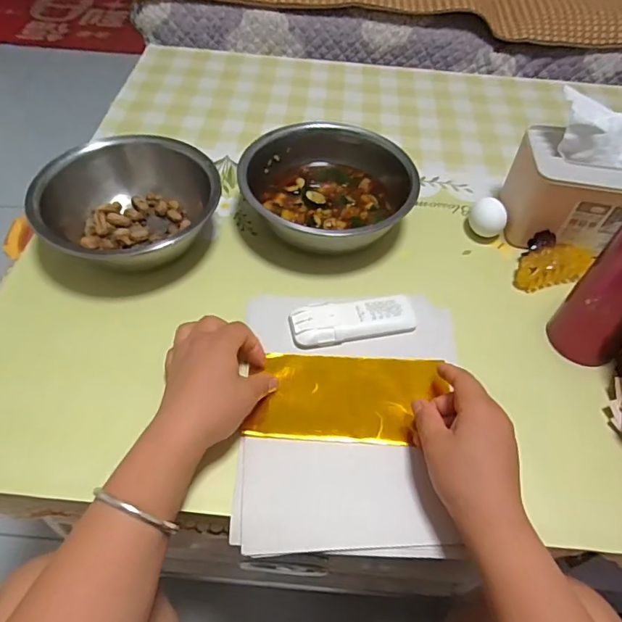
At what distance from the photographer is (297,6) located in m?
1.19

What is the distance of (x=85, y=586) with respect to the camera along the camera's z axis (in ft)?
0.99

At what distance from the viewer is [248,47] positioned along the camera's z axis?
1242mm

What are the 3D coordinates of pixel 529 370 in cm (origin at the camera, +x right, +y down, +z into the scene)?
(22.1, 6.0, 49.3)

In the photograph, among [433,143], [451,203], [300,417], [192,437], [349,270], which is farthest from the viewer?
[433,143]

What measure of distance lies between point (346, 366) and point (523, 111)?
0.56m

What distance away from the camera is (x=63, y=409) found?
0.43 meters

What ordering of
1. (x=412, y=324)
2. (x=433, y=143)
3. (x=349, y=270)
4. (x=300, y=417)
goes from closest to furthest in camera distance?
(x=300, y=417)
(x=412, y=324)
(x=349, y=270)
(x=433, y=143)

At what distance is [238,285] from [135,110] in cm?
37.2

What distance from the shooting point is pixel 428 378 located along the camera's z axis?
1.523ft

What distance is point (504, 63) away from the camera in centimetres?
122.3

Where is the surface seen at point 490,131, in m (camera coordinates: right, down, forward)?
(0.267, -0.267, 0.727)

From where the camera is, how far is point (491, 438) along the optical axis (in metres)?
0.36

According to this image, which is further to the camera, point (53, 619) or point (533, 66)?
point (533, 66)

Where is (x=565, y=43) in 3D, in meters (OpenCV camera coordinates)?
(0.626, -0.659, 1.202)

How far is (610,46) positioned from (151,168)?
1.22 meters

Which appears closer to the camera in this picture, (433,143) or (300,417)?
(300,417)

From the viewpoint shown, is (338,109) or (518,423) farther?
(338,109)

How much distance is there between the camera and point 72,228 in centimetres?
55.8

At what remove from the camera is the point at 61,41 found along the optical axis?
2066 mm

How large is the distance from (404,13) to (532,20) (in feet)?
1.10

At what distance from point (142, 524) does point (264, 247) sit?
333mm

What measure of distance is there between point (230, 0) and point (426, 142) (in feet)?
2.62
